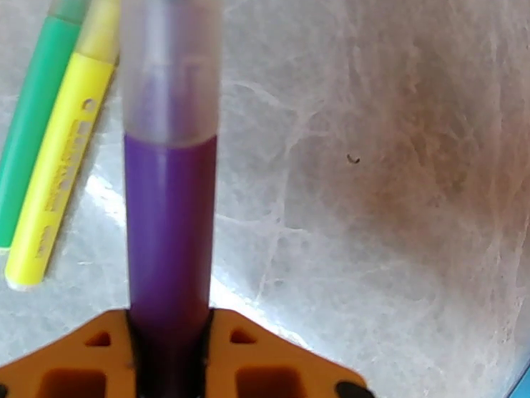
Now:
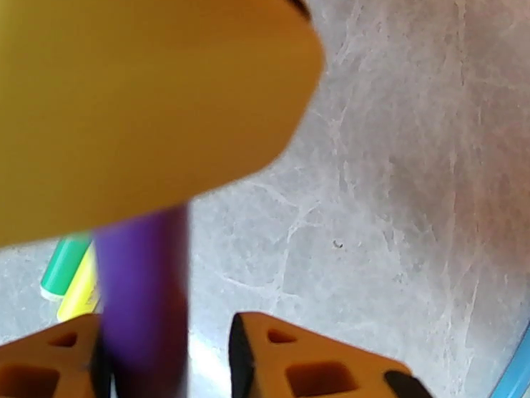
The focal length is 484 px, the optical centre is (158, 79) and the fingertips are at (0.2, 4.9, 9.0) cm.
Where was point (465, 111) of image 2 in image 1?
out of view
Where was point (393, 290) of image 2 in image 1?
[428, 217]
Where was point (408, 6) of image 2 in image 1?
out of view
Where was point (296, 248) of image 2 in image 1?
[298, 166]
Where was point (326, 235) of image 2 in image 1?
[337, 148]
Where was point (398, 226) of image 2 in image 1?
[431, 131]
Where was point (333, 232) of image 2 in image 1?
[346, 142]
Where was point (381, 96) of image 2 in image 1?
out of view
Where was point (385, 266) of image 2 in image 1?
[416, 186]
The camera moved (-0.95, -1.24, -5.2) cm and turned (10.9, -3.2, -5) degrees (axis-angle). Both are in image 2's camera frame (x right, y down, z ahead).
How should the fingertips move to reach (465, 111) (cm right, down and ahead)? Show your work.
Match in image 1: out of view, so can't triangulate
Depth: about 16.8 cm
Right of the camera: about 12.7 cm
Down from the camera: about 1.3 cm
From the fingertips = (right, down, depth) - fingertips = (12.7, 1.3, 16.8) - (0.2, 4.9, 9.0) = (12.5, -3.6, 7.8) cm
Is that point where the fingertips would close? no
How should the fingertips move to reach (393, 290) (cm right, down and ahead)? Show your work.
Match in image 1: (428, 217)
Lens distortion: too large to triangulate
Depth: about 16.4 cm
Right of the camera: about 9.6 cm
Down from the camera: about 8.6 cm
From the fingertips = (right, down, depth) - fingertips = (9.6, 8.6, 16.4) - (0.2, 4.9, 9.0) = (9.4, 3.7, 7.4) cm
Is that point where the fingertips would close? no
